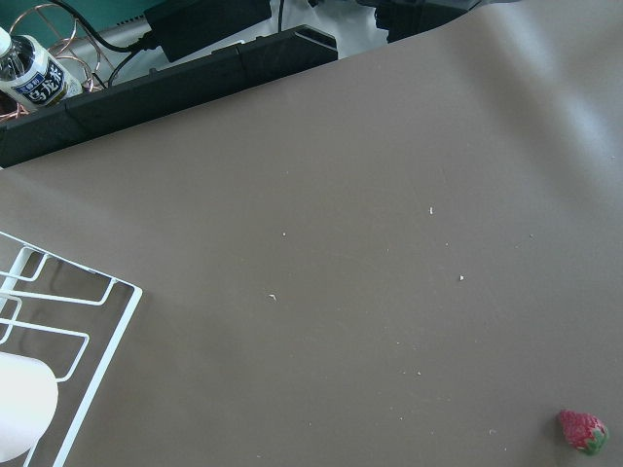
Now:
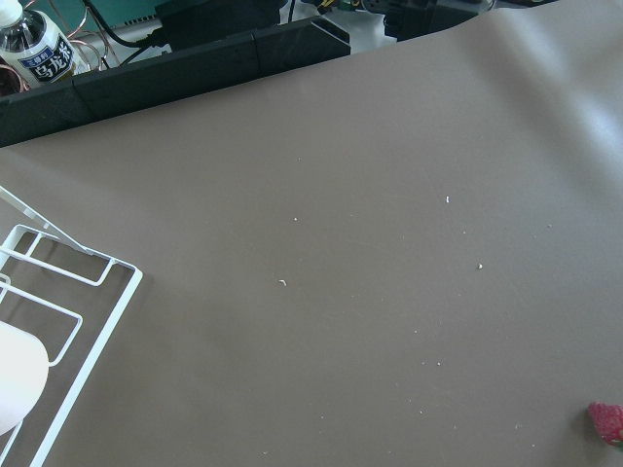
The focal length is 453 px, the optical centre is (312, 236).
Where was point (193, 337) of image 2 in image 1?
[190, 350]
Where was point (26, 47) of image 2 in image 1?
[18, 75]
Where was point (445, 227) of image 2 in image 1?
[428, 239]
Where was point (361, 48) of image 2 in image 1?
[353, 42]
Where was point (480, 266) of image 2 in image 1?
[461, 277]
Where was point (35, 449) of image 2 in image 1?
[54, 455]
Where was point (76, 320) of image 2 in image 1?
[83, 339]
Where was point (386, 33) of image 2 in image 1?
[378, 26]
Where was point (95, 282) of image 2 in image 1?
[98, 302]
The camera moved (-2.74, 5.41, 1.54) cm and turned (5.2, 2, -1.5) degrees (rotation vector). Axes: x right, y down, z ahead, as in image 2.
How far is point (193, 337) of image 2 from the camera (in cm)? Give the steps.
In image 1: (190, 350)
Lens distortion: small
Corrected for the turn = (190, 350) rotated by (-5.2, -2, 1.5) degrees = (166, 393)
Shift in y = 393 − 337 = 56 px
Pixels from centre = 393 − 236 = 157 px
Depth = (focal length × move down − pixels from centre × move ahead) / shift = (453 × 5.41 − 157 × 1.54) / 56 = (2450.73 − 241.78) / 56 = 2208.95 / 56 = 39.4 cm
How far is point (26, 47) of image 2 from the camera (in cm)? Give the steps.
In image 1: (18, 75)
Lens distortion: small
Corrected for the turn = (18, 75) rotated by (-5.2, -2, 1.5) degrees = (8, 109)
Shift in y = 109 − 47 = 62 px
Pixels from centre = 109 − 236 = -127 px
Depth = (focal length × move down − pixels from centre × move ahead) / shift = (453 × 5.41 − (-127) × 1.54) / 62 = (2450.73 − (-195.58)) / 62 = 2646.31 / 62 = 42.7 cm
